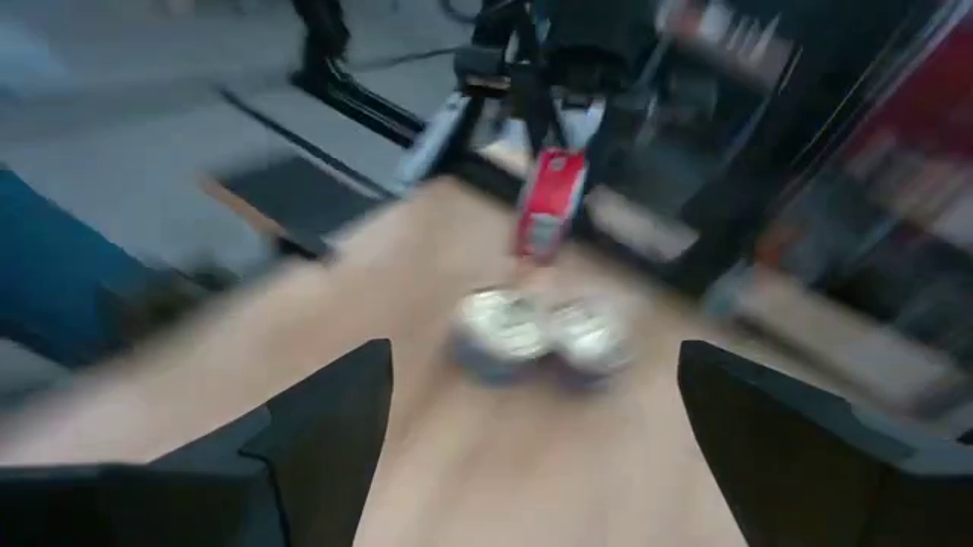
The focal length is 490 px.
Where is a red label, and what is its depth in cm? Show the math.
Position in the image: (555, 184)
Edges: (532, 258), (564, 150)
Size in the image = √((564 - 532)² + (258 - 150)²) = 113 px
Physical size ≈ 7.9 cm
Depth = focal length × physical size / size in the image = 490 × 7.9 / 113 = 34.3 cm
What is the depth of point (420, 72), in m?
3.25
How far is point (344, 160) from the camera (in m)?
2.23
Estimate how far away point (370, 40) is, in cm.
339.7
